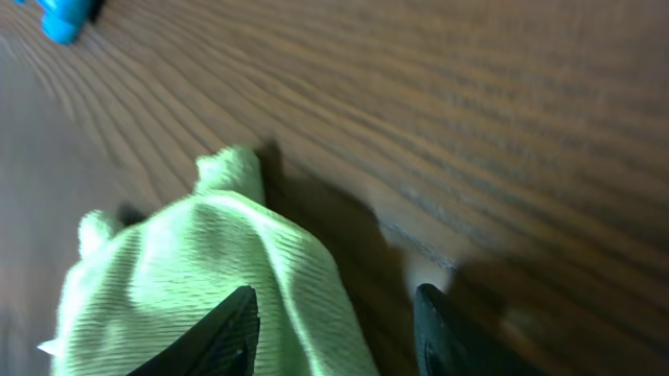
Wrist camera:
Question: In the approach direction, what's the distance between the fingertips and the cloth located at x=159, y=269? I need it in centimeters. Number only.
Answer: 3.1

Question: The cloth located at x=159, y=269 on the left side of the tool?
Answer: Yes.

